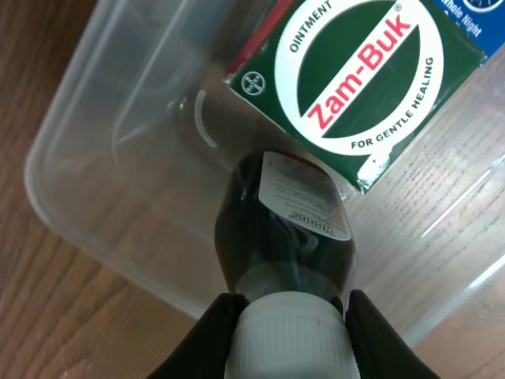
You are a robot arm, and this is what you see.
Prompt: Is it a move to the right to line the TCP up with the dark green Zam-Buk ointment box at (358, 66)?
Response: Yep

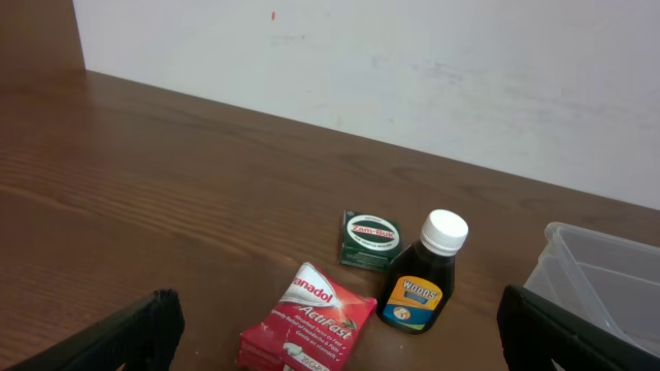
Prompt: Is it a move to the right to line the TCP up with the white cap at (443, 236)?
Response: Yep

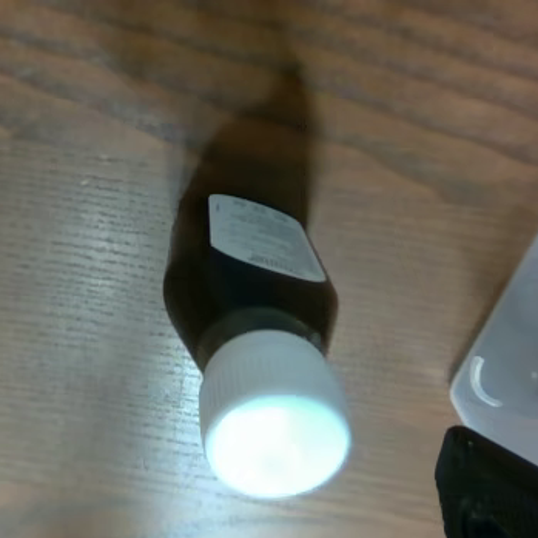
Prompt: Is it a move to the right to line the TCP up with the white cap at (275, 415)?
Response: Yep

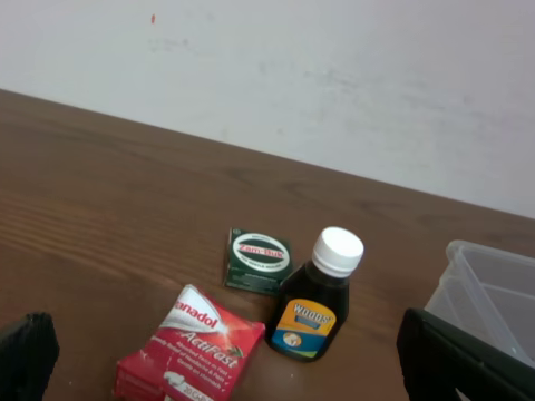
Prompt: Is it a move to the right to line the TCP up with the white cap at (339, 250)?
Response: Yep

